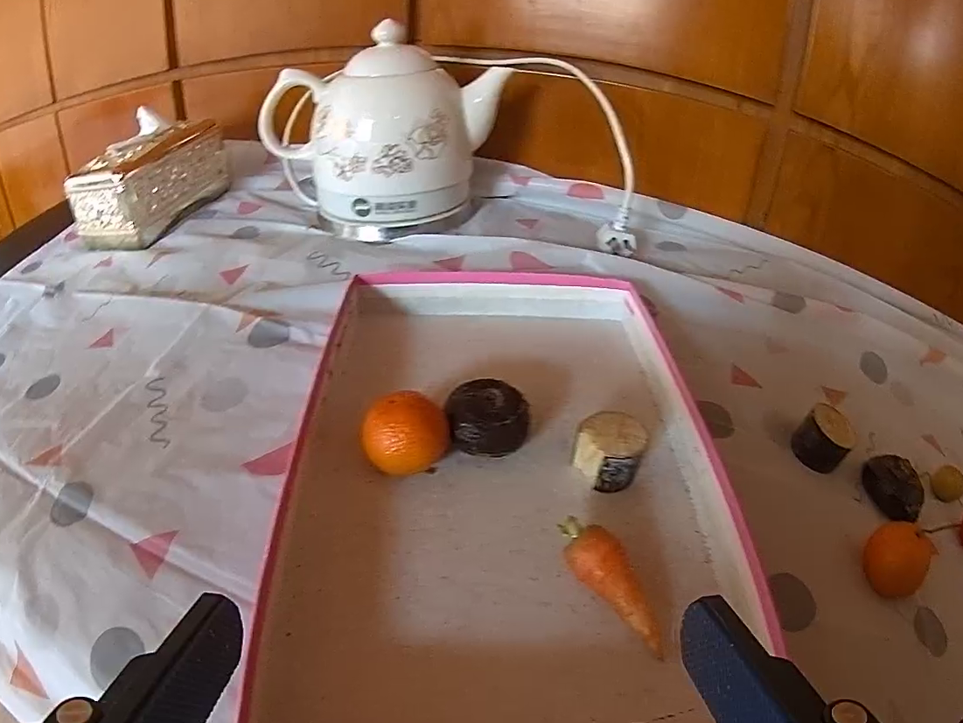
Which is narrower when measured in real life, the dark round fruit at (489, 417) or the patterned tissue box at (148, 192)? the dark round fruit
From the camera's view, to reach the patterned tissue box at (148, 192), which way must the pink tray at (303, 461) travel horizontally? left
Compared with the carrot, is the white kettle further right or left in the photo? left
